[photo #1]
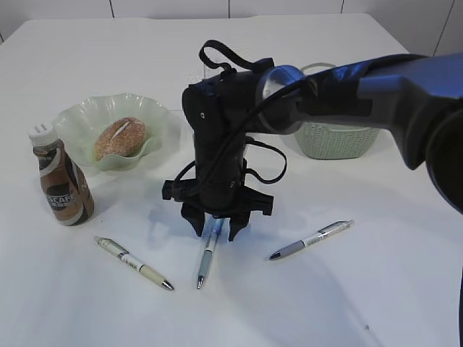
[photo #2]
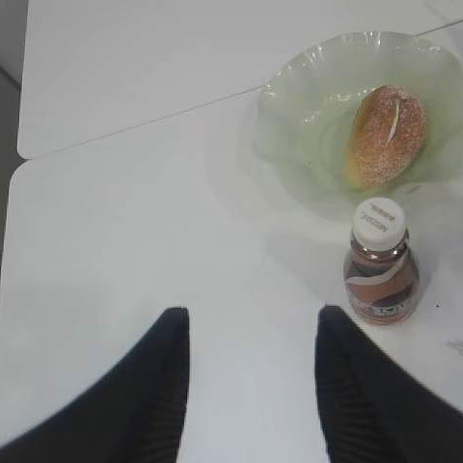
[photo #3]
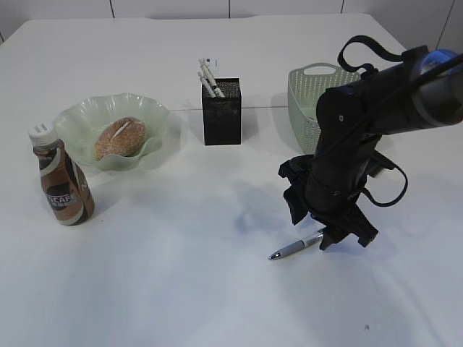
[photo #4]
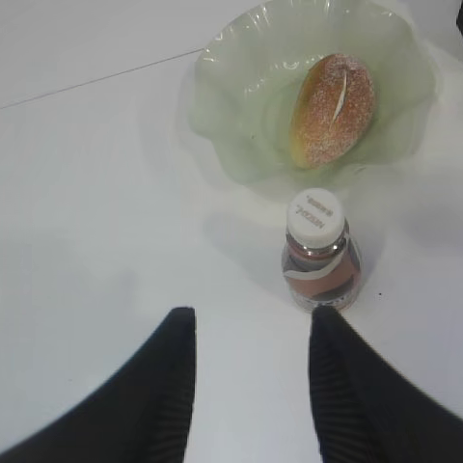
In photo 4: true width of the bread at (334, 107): 66 mm.
